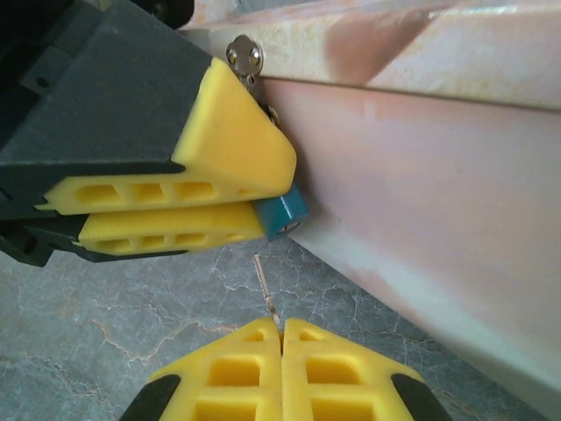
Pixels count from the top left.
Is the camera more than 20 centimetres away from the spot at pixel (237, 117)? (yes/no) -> no
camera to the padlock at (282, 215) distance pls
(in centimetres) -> 11
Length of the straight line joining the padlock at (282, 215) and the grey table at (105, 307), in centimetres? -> 26
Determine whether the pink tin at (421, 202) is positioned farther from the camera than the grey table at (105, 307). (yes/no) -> no
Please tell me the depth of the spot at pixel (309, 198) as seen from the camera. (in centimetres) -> 12
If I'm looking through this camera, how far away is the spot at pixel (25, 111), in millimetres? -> 79
